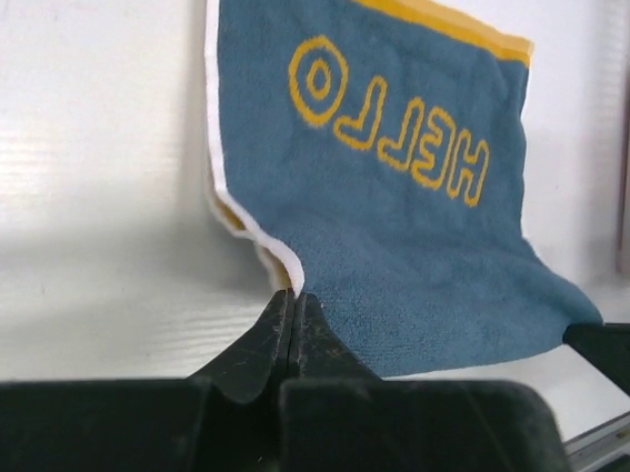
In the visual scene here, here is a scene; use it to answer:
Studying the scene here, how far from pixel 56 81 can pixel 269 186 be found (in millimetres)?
106

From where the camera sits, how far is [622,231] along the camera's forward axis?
1.389 feet

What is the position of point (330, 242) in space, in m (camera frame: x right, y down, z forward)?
(0.008, 0.004, 0.220)

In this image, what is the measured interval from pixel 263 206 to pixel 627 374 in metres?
0.249

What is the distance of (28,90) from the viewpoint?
184 millimetres

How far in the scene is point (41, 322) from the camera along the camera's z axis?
0.617ft

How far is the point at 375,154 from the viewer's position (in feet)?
0.871

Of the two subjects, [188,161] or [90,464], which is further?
[188,161]

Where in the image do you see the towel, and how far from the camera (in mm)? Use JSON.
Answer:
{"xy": [400, 202], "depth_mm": 275}

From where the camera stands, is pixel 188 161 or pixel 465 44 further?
pixel 465 44

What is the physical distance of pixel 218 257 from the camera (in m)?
0.227

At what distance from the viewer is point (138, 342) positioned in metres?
0.209

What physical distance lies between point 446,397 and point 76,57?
0.711 feet

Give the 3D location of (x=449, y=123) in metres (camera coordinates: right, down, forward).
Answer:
(0.090, -0.075, 0.295)

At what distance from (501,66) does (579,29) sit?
4.91 inches

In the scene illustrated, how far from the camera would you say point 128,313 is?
0.206 m

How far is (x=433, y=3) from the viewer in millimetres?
296

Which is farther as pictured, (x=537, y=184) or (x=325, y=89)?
(x=537, y=184)
